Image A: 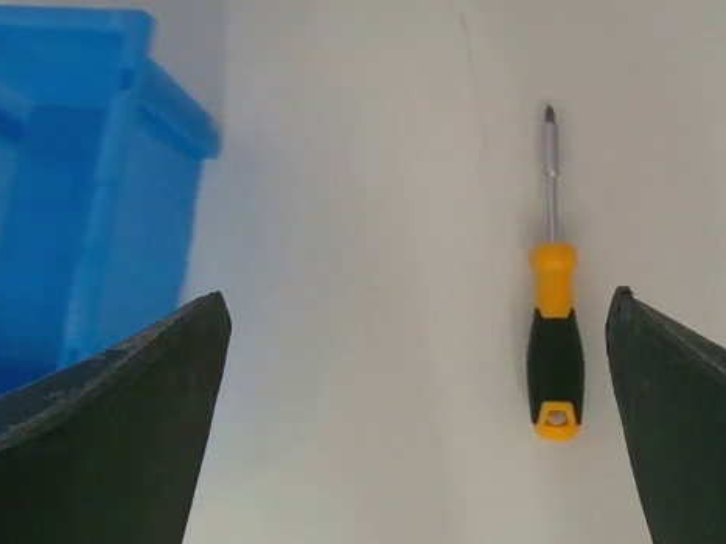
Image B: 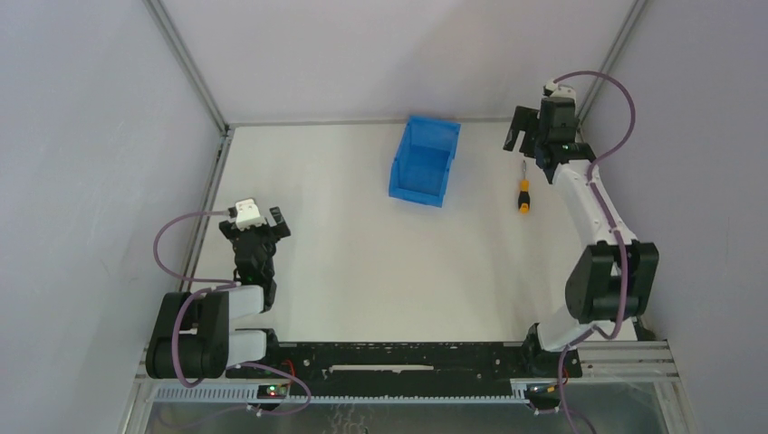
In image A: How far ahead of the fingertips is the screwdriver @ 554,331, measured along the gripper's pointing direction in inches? 4.2
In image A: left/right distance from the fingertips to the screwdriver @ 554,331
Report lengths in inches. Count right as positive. 2.9
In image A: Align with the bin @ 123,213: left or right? left
